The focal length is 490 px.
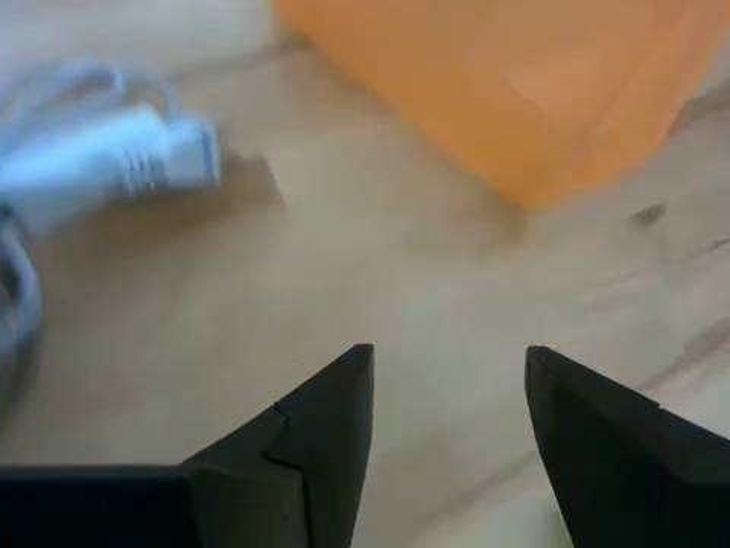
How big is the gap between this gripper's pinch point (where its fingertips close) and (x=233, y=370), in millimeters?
136

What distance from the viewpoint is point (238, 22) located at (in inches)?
10.17

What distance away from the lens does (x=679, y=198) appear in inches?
11.38

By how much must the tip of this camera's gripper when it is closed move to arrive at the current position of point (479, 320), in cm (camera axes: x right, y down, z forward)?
(3.9, 0.3, 13.7)

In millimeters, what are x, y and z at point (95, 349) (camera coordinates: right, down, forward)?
(-111, 31, 211)

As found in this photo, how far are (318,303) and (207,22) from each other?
0.154 metres

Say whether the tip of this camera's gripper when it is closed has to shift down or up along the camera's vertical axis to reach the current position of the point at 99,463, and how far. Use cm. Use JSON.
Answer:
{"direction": "down", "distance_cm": 5.4}

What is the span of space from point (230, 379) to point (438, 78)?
0.190 meters

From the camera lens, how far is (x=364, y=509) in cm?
21.3

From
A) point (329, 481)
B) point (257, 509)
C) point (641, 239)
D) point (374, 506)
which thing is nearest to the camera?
point (257, 509)

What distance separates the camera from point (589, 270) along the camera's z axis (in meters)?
0.265

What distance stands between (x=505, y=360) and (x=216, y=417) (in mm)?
137

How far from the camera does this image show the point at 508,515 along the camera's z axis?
22.3 centimetres

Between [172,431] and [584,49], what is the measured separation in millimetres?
308

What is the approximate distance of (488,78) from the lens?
0.908 ft

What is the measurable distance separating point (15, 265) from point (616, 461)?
19.5 cm

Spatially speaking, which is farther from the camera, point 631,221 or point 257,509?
point 631,221

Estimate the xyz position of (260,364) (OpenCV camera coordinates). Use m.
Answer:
(-0.045, 0.040, 0.221)

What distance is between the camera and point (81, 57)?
0.243 meters

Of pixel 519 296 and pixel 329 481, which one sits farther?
pixel 519 296

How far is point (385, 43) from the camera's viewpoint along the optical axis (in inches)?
10.60

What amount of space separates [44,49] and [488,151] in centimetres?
22.1

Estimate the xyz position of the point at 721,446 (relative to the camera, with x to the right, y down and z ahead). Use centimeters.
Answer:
(4.6, 2.2, 6.0)

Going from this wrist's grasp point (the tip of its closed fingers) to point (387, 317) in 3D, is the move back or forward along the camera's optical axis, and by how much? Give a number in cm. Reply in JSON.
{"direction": "forward", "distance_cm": 12.9}

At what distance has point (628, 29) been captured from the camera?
0.304 m

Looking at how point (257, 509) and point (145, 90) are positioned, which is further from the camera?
point (145, 90)

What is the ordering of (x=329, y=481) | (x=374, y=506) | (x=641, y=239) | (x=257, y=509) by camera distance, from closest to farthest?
(x=257, y=509) → (x=329, y=481) → (x=374, y=506) → (x=641, y=239)
